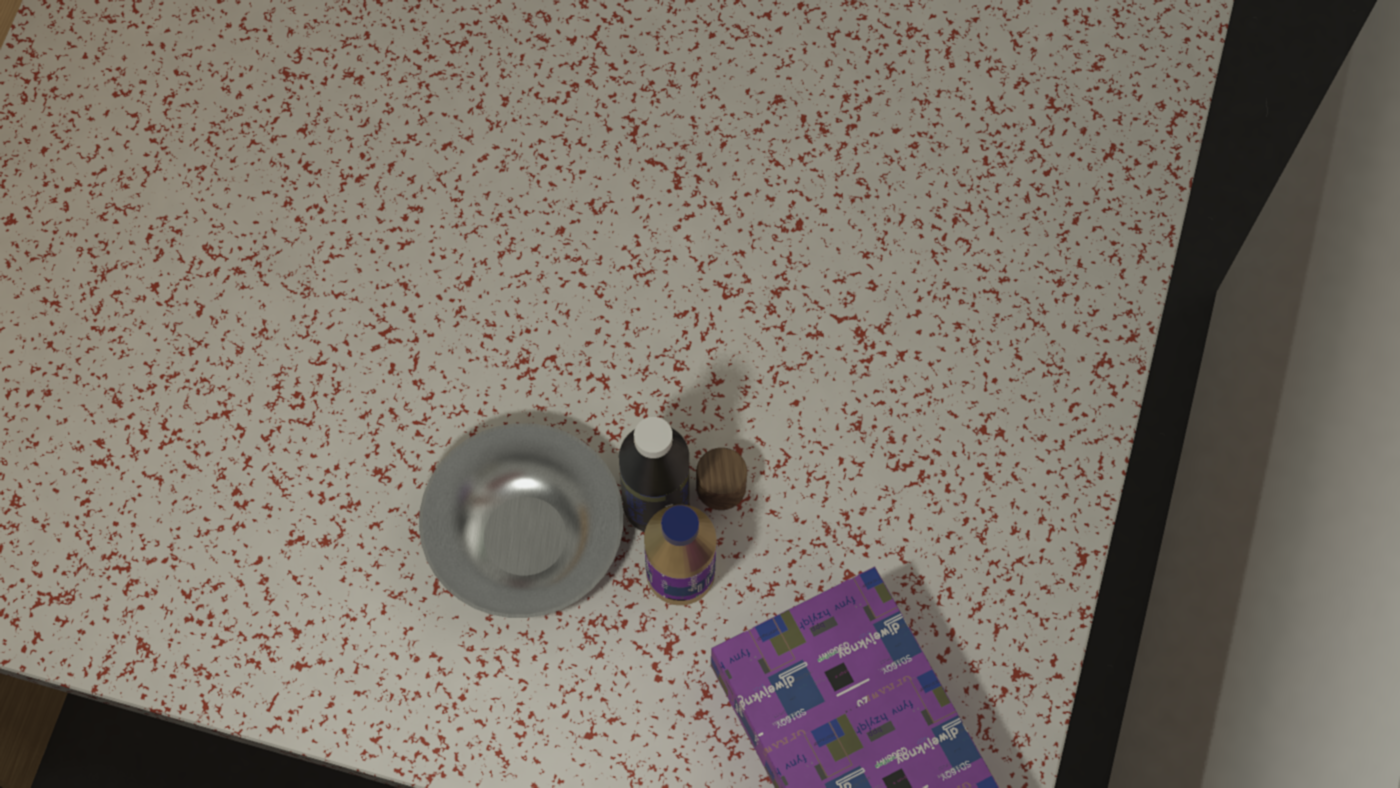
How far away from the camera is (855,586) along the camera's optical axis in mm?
1849

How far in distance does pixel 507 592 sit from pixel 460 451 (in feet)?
0.411

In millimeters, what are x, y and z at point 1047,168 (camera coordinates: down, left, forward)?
(-206, -317, 2053)

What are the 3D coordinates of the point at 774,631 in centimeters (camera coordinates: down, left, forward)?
(19.3, -6.1, 183.5)

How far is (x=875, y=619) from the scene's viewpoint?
1839 millimetres

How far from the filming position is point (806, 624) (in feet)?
6.027

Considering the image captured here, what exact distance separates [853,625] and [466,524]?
344 mm

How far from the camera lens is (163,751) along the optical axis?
271.5cm

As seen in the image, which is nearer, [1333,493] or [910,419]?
[1333,493]

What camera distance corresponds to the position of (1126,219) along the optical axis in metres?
2.036

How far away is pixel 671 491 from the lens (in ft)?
6.004

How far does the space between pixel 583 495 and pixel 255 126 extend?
0.474 m

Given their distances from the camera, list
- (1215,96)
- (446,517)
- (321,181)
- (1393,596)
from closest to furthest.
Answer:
(1393,596), (446,517), (321,181), (1215,96)

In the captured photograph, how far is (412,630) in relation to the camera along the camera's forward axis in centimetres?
189.7

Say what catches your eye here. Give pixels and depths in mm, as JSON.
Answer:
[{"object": "cylinder", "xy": [721, 478], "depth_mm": 1901}, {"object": "bowl", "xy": [521, 520], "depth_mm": 1927}]

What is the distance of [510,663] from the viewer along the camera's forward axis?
188.7cm

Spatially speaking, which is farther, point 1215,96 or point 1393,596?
point 1215,96

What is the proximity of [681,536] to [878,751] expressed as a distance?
0.234 meters
